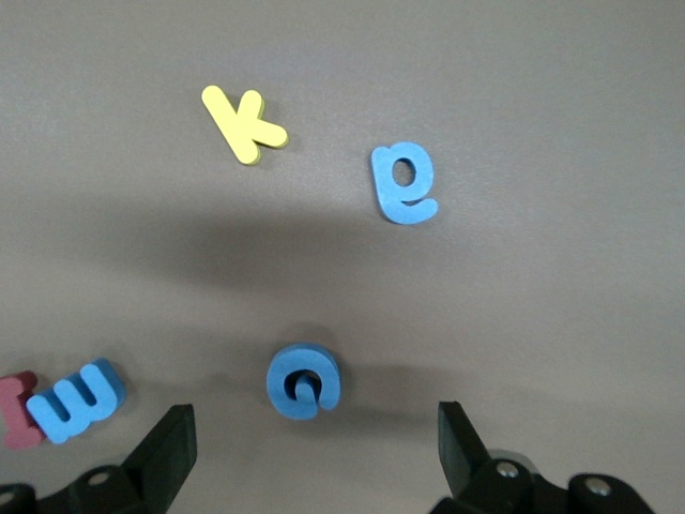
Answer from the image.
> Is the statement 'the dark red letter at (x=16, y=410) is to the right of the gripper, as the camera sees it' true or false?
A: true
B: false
B
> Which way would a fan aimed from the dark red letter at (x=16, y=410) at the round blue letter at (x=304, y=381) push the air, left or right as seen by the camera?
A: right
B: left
A
